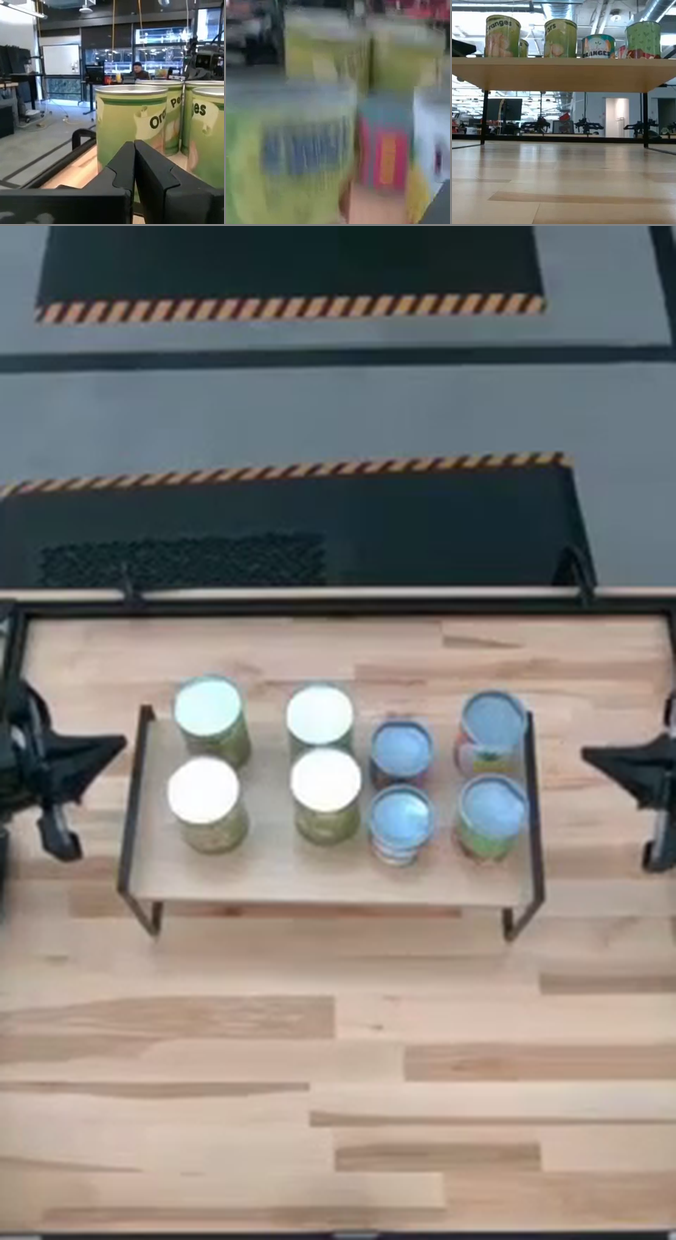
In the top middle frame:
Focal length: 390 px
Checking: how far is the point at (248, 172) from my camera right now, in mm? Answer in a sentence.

The camera sees the point at (248, 172) at a depth of 202 mm.

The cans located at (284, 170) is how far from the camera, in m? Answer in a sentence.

Relative to the camera, the cans located at (284, 170) sits at a depth of 0.203 m.

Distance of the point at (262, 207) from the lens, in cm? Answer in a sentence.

The estimated depth of the point at (262, 207) from the camera is 20.6 cm.

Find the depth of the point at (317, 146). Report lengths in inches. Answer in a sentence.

Measured from the camera, the point at (317, 146) is 8.1 in away.

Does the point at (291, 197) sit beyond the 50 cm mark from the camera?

nope

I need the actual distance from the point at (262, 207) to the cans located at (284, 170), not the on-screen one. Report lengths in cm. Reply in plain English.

Straight-line distance, the point at (262, 207) to the cans located at (284, 170): 2.3 cm.

